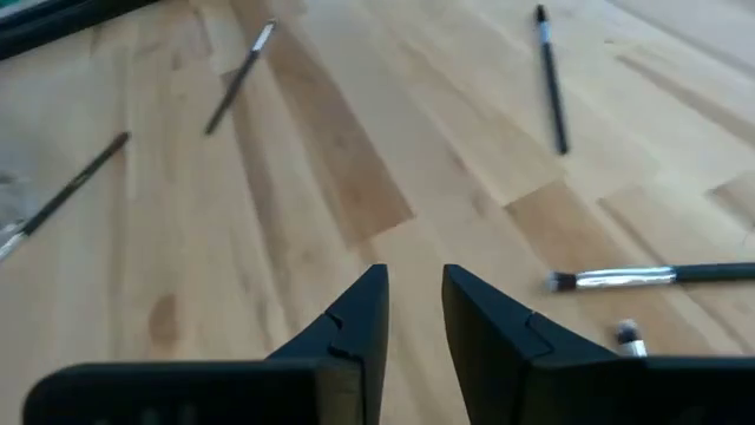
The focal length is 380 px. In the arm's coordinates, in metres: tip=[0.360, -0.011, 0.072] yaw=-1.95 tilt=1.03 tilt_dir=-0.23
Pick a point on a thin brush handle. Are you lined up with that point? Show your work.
Thin brush handle: pixel (729, 270)
Where the gripper would land if it went straight down: (450, 358)
Offset right in the image ≈ 0.127 m
Offset up in the image ≈ 0.030 m
Image right, in the arm's axes = (cos(yaw), sin(yaw)) = (cos(-1.95), sin(-1.95)) = (-0.370, -0.929)
Image up, in the arm's axes = (-sin(yaw), cos(yaw)) = (0.929, -0.370)
Move = offset right × image right + offset up × image up = 0.127 × (-0.370, -0.929) + 0.030 × (0.929, -0.370) = (-0.019, -0.129) m
Target = tip + move = (0.360, -0.011) + (-0.019, -0.129) = (0.341, -0.140) m
Distance to move = √((-0.019)² + (-0.129)²) = 0.130 m
Lined up (within 0.02 m)? 0.130 ≥ 0.02, so no
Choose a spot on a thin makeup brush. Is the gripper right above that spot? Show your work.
Thin makeup brush: pixel (696, 273)
Where the gripper would land if it went straight down: (450, 358)
Offset right in the image ≈ 0.114 m
Offset up in the image ≈ 0.030 m
Image right, in the arm's axes = (cos(yaw), sin(yaw)) = (cos(-1.95), sin(-1.95)) = (-0.370, -0.929)
Image up, in the arm's axes = (-sin(yaw), cos(yaw)) = (0.929, -0.370)
Move = offset right × image right + offset up × image up = 0.114 × (-0.370, -0.929) + 0.030 × (0.929, -0.370) = (-0.014, -0.117) m
Target = tip + move = (0.360, -0.011) + (-0.014, -0.117) = (0.346, -0.128) m
Distance to move = √((-0.014)² + (-0.117)²) = 0.118 m
Lined up (within 0.02 m)? 0.118 ≥ 0.02, so no
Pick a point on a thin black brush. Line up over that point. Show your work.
Thin black brush: pixel (237, 82)
Where the gripper would land if it went straight down: (450, 358)
Offset right in the image ≈ -0.159 m
Offset up in the image ≈ 0.240 m
Image right, in the arm's axes = (cos(yaw), sin(yaw)) = (cos(-1.95), sin(-1.95)) = (-0.370, -0.929)
Image up, in the arm's axes = (-sin(yaw), cos(yaw)) = (0.929, -0.370)
Move = offset right × image right + offset up × image up = -0.159 × (-0.370, -0.929) + 0.240 × (0.929, -0.370) = (0.282, 0.059) m
Target = tip + move = (0.360, -0.011) + (0.282, 0.059) = (0.642, 0.048) m
Distance to move = √(0.282² + 0.059²) = 0.288 m
Lined up before moving (within 0.02 m)? 0.288 ≥ 0.02, so no
